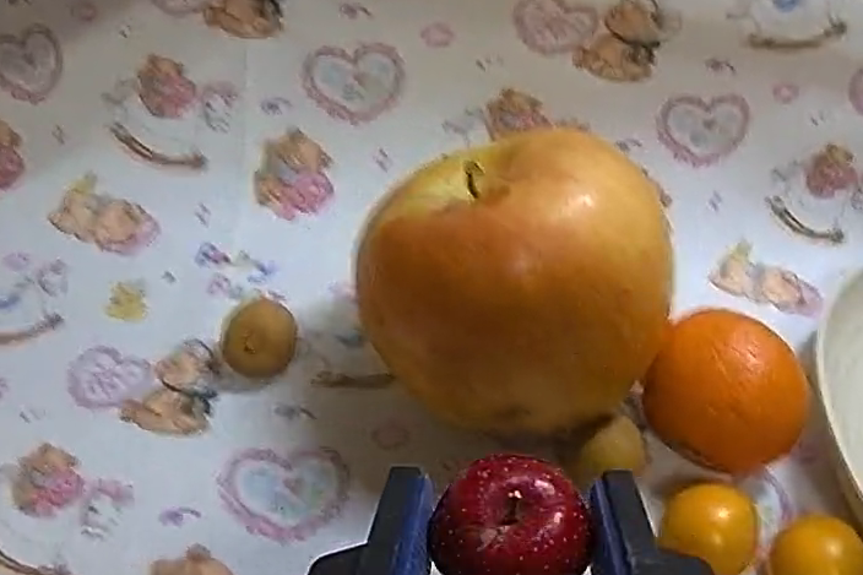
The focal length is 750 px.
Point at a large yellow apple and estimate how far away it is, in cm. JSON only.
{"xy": [515, 277], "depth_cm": 16.7}
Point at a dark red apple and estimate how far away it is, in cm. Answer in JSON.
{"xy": [508, 526], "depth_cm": 10.7}
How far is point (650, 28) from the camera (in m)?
0.248
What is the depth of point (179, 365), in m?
0.224
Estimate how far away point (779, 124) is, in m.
0.277
